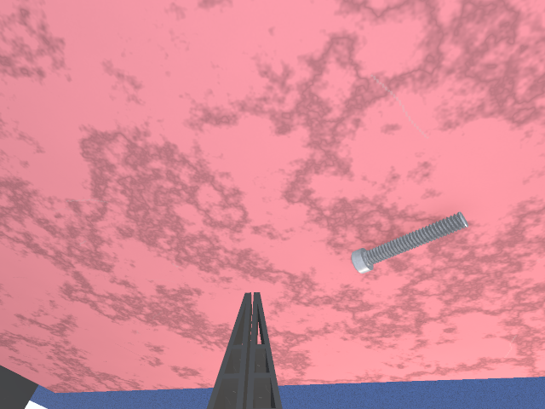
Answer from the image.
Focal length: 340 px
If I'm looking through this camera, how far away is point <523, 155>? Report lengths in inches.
It's roughly 5.3 in from the lens.
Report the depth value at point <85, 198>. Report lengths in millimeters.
Close to 182 mm.
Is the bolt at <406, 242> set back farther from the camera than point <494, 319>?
no
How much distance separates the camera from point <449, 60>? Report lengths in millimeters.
About 114 mm.
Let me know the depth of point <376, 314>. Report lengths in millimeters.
223 mm or so.
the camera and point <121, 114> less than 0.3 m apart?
yes
